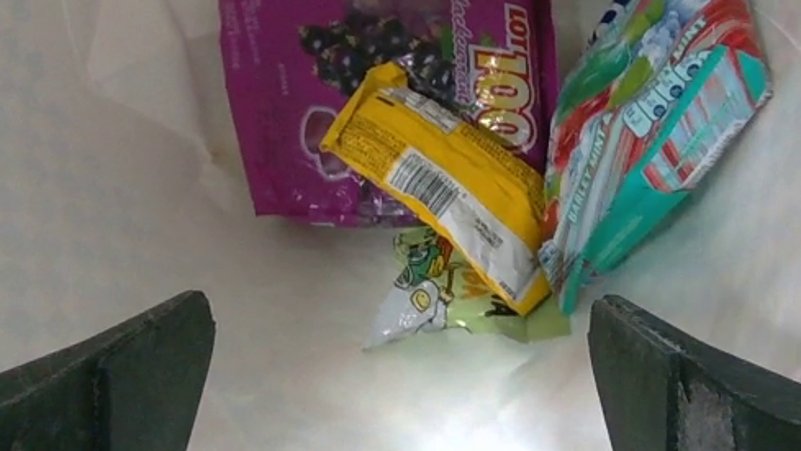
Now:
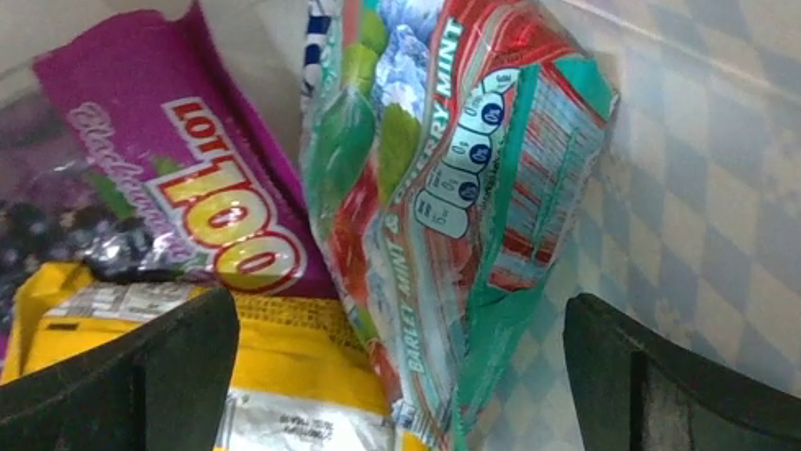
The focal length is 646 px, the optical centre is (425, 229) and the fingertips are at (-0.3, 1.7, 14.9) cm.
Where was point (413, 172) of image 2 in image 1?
[634, 95]
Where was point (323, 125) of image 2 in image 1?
[594, 58]
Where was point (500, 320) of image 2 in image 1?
[638, 204]
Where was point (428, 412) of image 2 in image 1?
[562, 255]
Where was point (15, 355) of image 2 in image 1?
[355, 101]
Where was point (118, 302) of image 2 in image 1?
[420, 104]
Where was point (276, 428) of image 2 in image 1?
[471, 223]
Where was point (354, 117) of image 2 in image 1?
[616, 57]
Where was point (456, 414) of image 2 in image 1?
[578, 265]
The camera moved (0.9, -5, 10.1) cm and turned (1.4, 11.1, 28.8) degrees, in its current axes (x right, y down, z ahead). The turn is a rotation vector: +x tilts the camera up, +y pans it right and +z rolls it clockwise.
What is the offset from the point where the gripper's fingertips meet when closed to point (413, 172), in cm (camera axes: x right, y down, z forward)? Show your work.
Same point in image 1: (634, 95)
Lens distortion: small
Corrected for the turn = (634, 95) rotated by (-1.4, -11.1, -28.8) degrees = (425, 64)
Parallax in y = 64 - 172 = -108 px
Pixels from centre = 64 - 229 = -165 px
Depth = (focal length * move down - pixels from centre * move ahead) / parallax = (646 * (-5) - (-165) * 10.1) / (-108) = (-3230 - (-1666.5)) / (-108) = -1563.5 / (-108) = 14.5 cm
Right of the camera = (x - centre x) * depth / focal length = (413 - 425) * 14.5 / 646 = -0.3 cm
Down from the camera = (y - centre y) * depth / focal length = (172 - 229) * 14.5 / 646 = -1.3 cm
Offset = (right, down, depth) - fingertips = (-0.3, -1.3, 14.5) - (-0.3, 1.7, 14.9) = (0.0, -3.0, -0.4) cm
Between the fingers? no
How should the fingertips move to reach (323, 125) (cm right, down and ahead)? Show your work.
Same point in image 1: (594, 58)
Lens distortion: small
Corrected for the turn = (594, 58) rotated by (-1.4, -11.1, -28.8) degrees = (374, 49)
Parallax in y = 49 - 125 = -76 px
Pixels from centre = 49 - 229 = -180 px
Depth = (focal length * move down - pixels from centre * move ahead) / parallax = (646 * (-5) - (-180) * 10.1) / (-76) = (-3230 - (-1818)) / (-76) = -1412 / (-76) = 18.6 cm
Right of the camera = (x - centre x) * depth / focal length = (323 - 425) * 18.6 / 646 = -2.9 cm
Down from the camera = (y - centre y) * depth / focal length = (125 - 229) * 18.6 / 646 = -3.0 cm
Offset = (right, down, depth) - fingertips = (-2.9, -3.0, 18.6) - (-0.3, 1.7, 14.9) = (-2.6, -4.7, 3.7) cm
Between the fingers? no
